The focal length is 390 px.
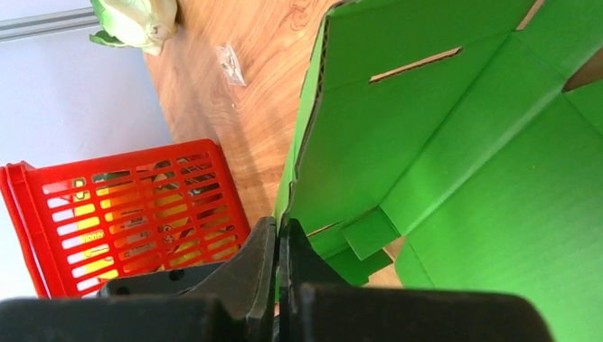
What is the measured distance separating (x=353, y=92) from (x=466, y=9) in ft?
0.123

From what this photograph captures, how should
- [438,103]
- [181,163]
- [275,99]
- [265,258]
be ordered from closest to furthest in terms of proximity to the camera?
[265,258]
[438,103]
[275,99]
[181,163]

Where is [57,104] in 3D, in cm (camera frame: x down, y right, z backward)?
(-14.8, -54.2, -82.6)

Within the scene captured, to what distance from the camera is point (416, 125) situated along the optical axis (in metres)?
0.155

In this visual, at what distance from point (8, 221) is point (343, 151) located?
89.9 cm

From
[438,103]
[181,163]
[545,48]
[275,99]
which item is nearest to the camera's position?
[545,48]

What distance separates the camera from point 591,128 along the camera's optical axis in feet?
0.392

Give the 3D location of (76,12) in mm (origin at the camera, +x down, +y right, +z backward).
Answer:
(-351, -498, -827)

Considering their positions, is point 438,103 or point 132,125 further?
point 132,125

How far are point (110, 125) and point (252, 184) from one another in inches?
23.12

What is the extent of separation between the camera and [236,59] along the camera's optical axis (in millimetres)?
344

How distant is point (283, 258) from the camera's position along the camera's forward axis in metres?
0.098

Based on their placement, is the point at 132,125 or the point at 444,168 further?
the point at 132,125

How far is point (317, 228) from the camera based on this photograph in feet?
0.621

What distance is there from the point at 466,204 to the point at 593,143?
0.185 feet

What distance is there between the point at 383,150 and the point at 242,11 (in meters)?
0.211

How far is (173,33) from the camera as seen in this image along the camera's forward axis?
0.472m

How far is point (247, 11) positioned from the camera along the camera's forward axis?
1.003 feet

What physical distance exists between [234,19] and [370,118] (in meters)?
0.243

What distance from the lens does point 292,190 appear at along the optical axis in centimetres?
13.0

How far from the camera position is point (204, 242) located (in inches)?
18.79

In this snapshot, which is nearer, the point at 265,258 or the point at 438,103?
the point at 265,258

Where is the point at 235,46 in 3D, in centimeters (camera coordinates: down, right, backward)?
(-11.2, -6.0, -35.0)
